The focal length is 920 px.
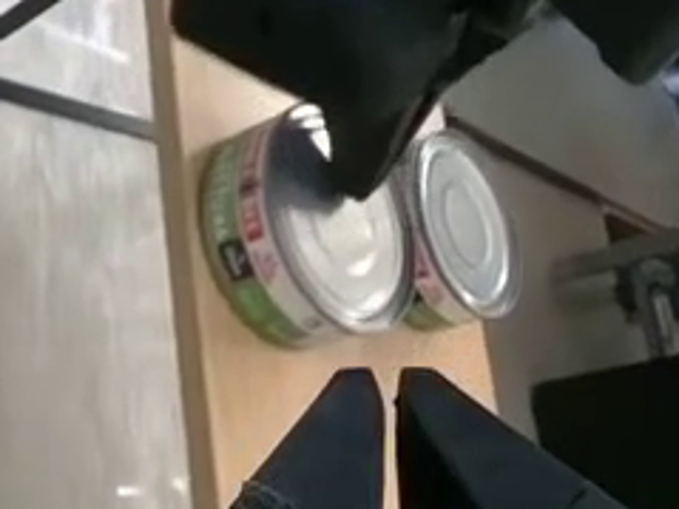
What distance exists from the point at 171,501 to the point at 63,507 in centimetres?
6.7

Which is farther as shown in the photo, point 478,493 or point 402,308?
point 402,308

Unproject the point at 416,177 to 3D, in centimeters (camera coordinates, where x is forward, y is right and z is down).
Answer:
(37.7, 3.1, -3.1)

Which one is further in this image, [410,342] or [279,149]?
[410,342]

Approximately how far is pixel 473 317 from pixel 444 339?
4.4cm

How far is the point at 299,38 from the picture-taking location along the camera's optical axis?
0.713 ft

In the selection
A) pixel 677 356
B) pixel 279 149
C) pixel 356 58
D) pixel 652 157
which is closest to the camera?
pixel 356 58

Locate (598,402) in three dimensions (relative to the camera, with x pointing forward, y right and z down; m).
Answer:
(2.626, 0.730, 0.418)

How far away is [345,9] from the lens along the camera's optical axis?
0.706 feet

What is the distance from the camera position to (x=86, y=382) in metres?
0.447

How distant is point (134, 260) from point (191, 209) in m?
0.189

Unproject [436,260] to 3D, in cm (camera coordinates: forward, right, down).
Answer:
(36.8, 3.8, 0.2)

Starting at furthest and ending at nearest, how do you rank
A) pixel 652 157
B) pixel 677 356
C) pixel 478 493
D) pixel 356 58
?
pixel 652 157 → pixel 677 356 → pixel 356 58 → pixel 478 493

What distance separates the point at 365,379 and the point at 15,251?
14.52 inches

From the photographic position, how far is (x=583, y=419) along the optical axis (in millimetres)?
2635

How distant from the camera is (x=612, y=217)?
3.728 metres

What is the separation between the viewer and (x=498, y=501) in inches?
2.85

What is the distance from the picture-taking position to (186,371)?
0.994 ft

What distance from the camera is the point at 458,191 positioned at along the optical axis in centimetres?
39.8

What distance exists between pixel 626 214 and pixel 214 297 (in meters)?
3.779

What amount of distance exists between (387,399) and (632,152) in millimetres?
4087

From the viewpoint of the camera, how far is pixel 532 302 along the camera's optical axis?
9.546ft

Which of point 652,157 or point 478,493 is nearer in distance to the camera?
point 478,493
